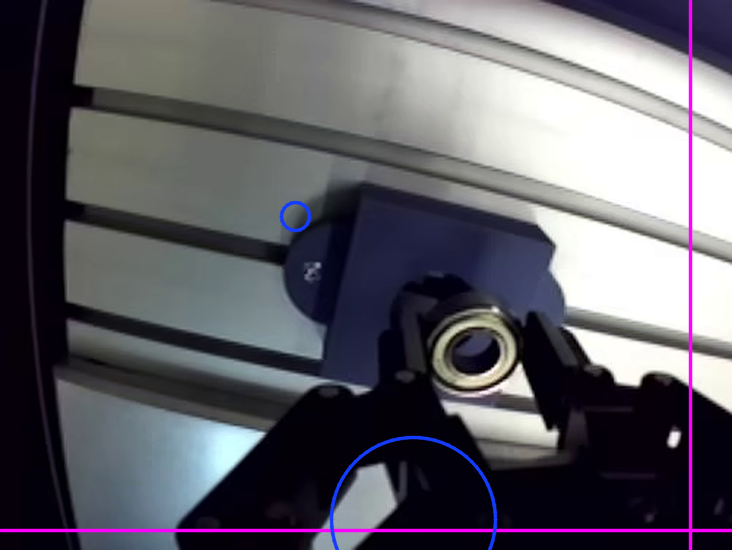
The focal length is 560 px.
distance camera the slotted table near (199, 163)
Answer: 212 mm
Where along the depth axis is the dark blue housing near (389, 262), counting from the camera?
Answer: 203 mm
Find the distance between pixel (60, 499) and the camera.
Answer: 272 mm
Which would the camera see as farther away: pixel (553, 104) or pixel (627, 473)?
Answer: Pixel (553, 104)
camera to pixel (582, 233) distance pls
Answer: 225 mm
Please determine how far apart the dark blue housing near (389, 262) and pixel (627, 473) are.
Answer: 126 mm
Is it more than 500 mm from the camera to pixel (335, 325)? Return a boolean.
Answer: False
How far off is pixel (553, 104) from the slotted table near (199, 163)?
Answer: 140 mm
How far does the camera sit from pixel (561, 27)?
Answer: 191 mm
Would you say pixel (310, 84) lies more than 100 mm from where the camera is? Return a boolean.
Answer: True
